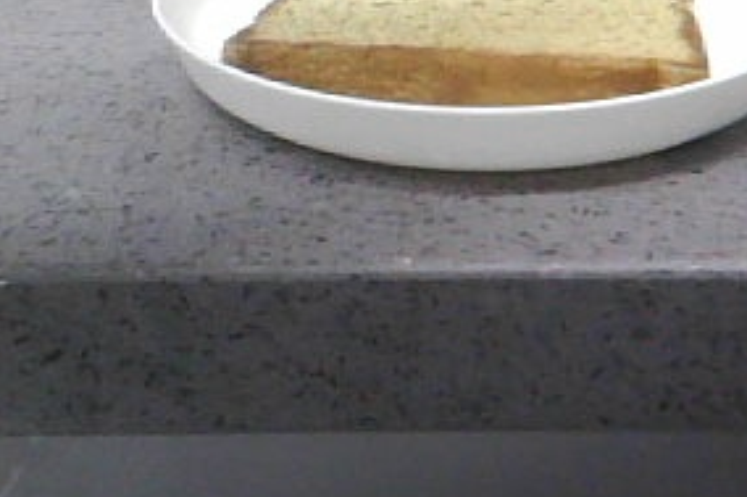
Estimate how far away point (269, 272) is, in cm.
26.0
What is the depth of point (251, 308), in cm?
26.1
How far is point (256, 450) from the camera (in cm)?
29.9
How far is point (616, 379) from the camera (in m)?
0.268
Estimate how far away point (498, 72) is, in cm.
30.3
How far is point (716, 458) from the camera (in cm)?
30.2
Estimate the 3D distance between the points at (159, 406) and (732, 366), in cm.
12.0
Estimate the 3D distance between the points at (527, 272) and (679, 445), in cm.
7.0
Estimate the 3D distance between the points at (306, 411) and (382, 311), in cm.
2.9
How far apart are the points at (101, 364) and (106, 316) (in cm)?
1.2
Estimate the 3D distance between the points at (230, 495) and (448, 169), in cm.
9.5
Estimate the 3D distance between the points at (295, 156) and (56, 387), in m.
0.072
